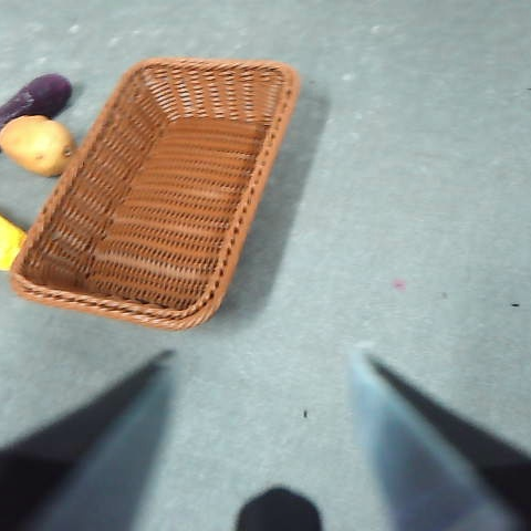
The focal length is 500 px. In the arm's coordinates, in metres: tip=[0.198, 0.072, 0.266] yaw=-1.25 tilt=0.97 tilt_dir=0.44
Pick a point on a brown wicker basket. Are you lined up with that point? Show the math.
Brown wicker basket: at (135, 240)
Where the gripper would land if it went straight down: (331, 505)
Gap right in the image: about -0.171 m
Gap up in the image: about 0.228 m
Image right, in the arm's axes = (cos(yaw), sin(yaw)) = (cos(-1.25), sin(-1.25)) = (0.315, -0.949)
Image up, in the arm's axes = (-sin(yaw), cos(yaw)) = (0.949, 0.315)
Move = gap right * image right + gap up * image up = -0.171 * (0.315, -0.949) + 0.228 * (0.949, 0.315) = (0.163, 0.234) m
Goal = tip + move = (0.198, 0.072) + (0.163, 0.234) = (0.361, 0.306) m
Distance to move = sqrt(0.163^2 + 0.234^2) = 0.285 m
Lined up (within 0.02 m)? 0.285 >= 0.02, so no
